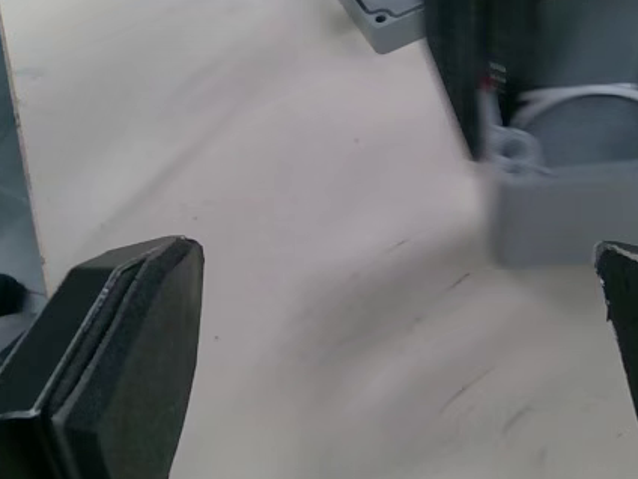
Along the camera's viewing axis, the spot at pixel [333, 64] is 237 millimetres out.
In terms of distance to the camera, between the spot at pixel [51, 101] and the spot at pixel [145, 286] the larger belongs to the spot at pixel [51, 101].
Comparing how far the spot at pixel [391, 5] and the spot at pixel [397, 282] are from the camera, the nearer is the spot at pixel [397, 282].
